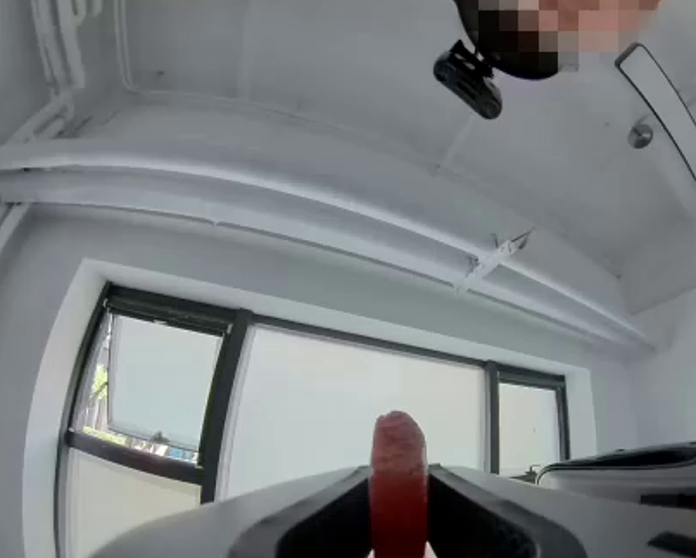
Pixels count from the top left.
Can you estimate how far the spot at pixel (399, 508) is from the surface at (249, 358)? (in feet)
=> 4.7 feet
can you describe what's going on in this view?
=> the camera is tilted up toward a pale ceiling with pipes running across it, and there's a wide dark-framed window below. a reddish, rounded object is held between the black gripper fingers at the bottom. part of a person with a blurred-out face shows at the top edge.
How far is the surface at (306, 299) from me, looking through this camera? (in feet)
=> 4.0 feet
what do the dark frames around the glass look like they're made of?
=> they look like they're made of dark painted metal.
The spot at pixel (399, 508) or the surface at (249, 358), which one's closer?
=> the spot at pixel (399, 508)
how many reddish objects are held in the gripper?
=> just one
